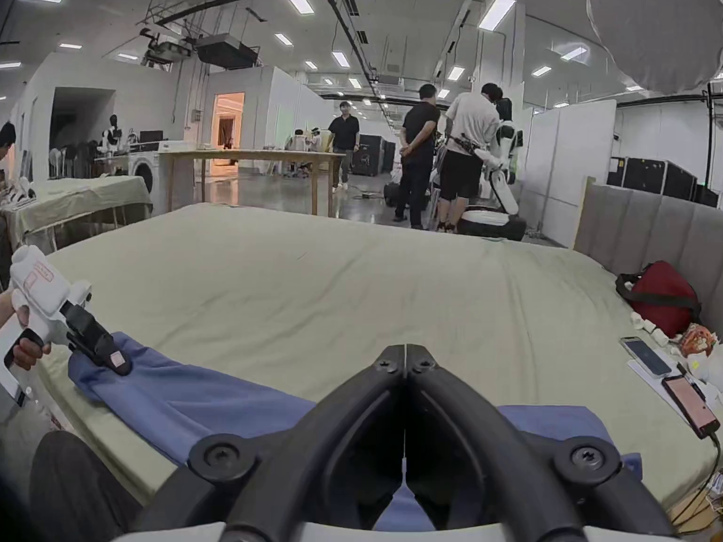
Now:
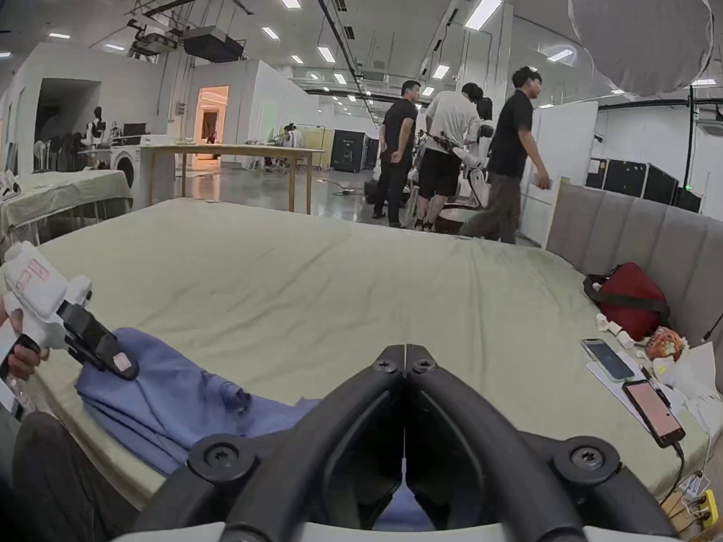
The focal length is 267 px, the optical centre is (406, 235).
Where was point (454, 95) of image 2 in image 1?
[473, 96]
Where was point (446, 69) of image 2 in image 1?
[461, 70]
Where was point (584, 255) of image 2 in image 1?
[613, 255]
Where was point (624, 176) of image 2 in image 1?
[643, 175]
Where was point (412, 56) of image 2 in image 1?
[426, 58]
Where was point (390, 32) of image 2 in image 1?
[403, 35]
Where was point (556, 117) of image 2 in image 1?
[575, 116]
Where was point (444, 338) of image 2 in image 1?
[492, 341]
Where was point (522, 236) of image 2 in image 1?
[542, 236]
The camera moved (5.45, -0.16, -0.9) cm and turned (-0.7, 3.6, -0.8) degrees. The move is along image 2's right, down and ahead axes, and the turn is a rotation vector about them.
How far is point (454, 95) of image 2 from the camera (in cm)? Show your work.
Same point in image 1: (473, 96)
Lens distortion: too large to triangulate
Depth by eye ~ 238.0 cm
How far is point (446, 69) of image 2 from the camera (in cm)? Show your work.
Same point in image 1: (461, 70)
Lens distortion: too large to triangulate
Depth by eye ~ 618.0 cm
